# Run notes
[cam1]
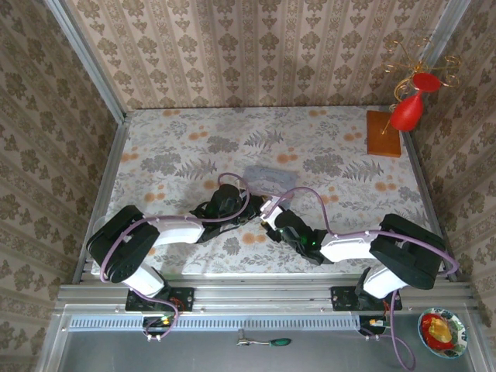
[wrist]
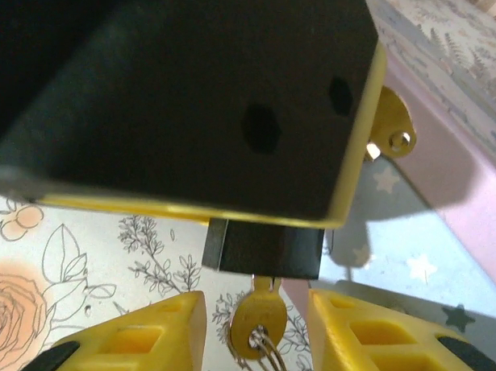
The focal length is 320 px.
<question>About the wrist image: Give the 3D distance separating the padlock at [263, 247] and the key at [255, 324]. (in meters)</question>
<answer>0.022</answer>
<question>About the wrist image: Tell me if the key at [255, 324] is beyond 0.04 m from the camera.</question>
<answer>Yes.</answer>
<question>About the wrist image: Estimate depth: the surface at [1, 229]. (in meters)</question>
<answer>0.134</answer>
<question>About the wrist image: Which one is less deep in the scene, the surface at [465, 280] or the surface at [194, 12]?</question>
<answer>surface at [194, 12]</answer>
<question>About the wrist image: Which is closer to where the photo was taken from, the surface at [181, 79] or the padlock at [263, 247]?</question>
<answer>surface at [181, 79]</answer>
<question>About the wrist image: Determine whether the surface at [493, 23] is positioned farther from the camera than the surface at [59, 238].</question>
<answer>Yes.</answer>
